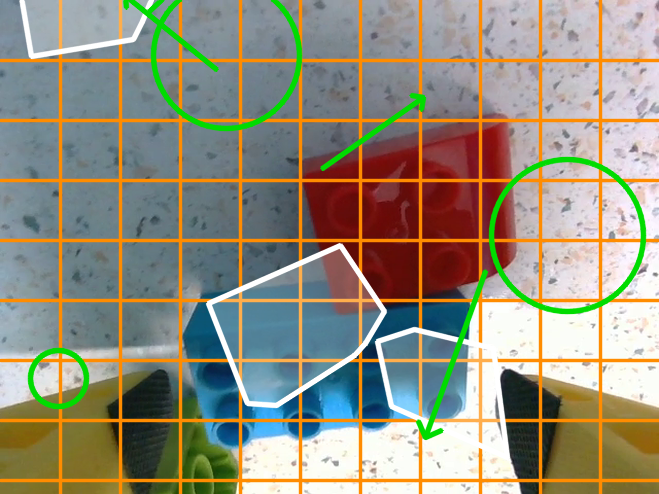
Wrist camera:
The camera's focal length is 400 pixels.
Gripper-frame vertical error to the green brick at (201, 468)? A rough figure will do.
down: 3 cm

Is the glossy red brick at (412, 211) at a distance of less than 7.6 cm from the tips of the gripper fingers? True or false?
true

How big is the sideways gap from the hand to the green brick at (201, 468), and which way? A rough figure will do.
left: 3 cm

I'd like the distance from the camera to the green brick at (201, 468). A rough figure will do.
about 10 cm

